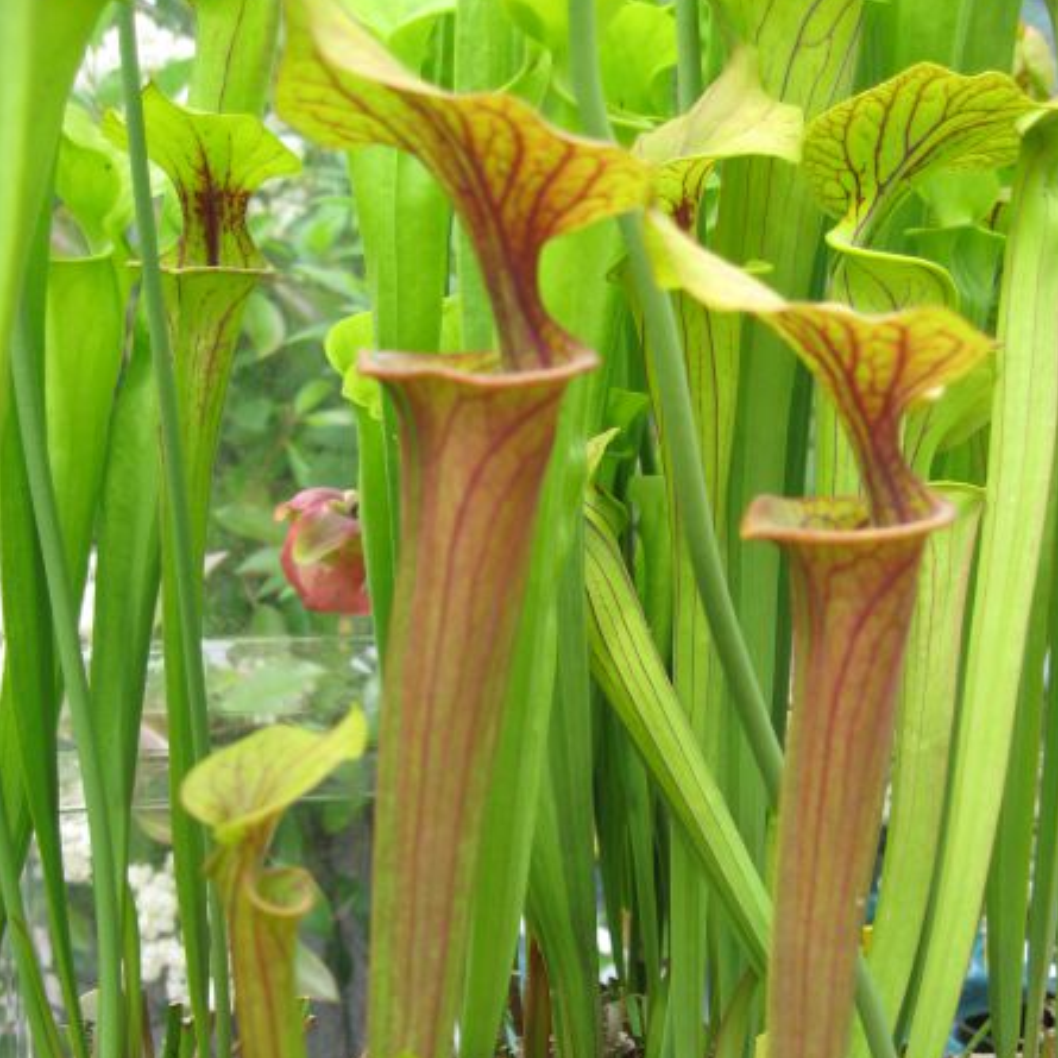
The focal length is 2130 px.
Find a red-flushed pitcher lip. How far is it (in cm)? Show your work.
Location: (476, 367)
Edges: (357, 367), (595, 367)
Apparent span = 595 − 357 = 238 px
Physical span ≈ 6.0 cm
Distance = focal length × physical span / apparent span = 2130 × 6.0 / 238 = 53.7 cm
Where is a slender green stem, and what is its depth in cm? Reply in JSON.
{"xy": [84, 754], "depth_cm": 86.6}
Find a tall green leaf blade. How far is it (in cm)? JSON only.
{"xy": [999, 576], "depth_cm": 75.7}
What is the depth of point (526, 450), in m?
0.552
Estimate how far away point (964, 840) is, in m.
0.769
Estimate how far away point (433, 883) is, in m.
0.575
